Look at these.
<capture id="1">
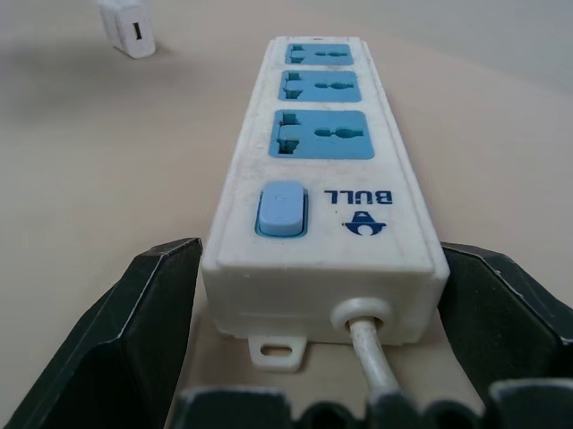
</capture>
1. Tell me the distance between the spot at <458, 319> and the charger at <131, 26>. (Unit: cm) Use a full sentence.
The spot at <458, 319> and the charger at <131, 26> sit about 28.6 cm from each other.
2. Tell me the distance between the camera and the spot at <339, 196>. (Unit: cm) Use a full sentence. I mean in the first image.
The camera sees the spot at <339, 196> at a depth of 9.3 cm.
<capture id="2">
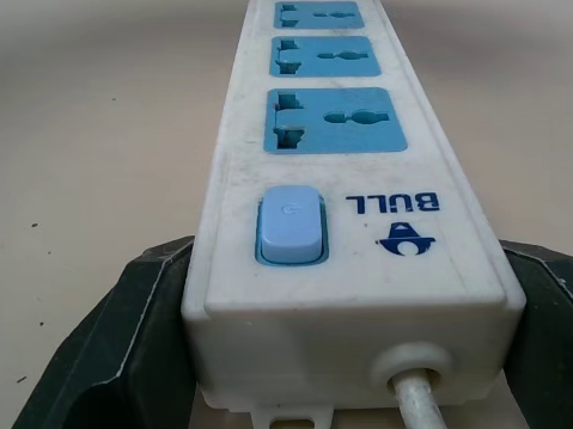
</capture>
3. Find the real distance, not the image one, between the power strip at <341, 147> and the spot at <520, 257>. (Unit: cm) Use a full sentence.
The power strip at <341, 147> and the spot at <520, 257> sit about 4.4 cm from each other.
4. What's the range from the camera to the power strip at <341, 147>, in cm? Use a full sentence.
The power strip at <341, 147> is at a depth of 10.4 cm.
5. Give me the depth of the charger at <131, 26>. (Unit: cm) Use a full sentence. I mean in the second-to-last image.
The estimated depth of the charger at <131, 26> from the camera is 25.9 cm.
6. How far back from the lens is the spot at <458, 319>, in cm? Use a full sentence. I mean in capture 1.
The camera sees the spot at <458, 319> at a depth of 8.2 cm.
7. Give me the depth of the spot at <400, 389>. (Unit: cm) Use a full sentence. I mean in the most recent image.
The camera sees the spot at <400, 389> at a depth of 7.9 cm.
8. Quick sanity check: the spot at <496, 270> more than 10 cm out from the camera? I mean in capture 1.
nope
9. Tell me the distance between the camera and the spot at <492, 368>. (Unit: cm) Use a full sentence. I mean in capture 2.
The spot at <492, 368> sits 8.0 cm from the camera.
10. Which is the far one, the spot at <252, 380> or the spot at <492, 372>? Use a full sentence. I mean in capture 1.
Of the two, the spot at <252, 380> and the spot at <492, 372>, the farther is the spot at <252, 380>.
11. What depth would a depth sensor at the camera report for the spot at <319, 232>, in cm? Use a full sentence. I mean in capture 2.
The distance between the lens and the spot at <319, 232> is 7.9 cm.
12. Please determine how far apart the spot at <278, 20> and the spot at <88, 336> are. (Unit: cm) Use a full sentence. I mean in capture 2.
In the real scene, the spot at <278, 20> and the spot at <88, 336> are separated by 13.8 cm, point to point.
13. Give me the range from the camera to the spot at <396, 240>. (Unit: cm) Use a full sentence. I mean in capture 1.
Looking through the camera, the spot at <396, 240> is about 8.1 cm away.
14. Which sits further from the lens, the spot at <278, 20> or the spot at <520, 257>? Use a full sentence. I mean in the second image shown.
Of the spot at <520, 257> and the spot at <278, 20>, the one with the larger depth is the spot at <278, 20>.
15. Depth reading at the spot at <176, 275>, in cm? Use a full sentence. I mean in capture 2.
In camera coordinates, the spot at <176, 275> has a depth of 7.7 cm.
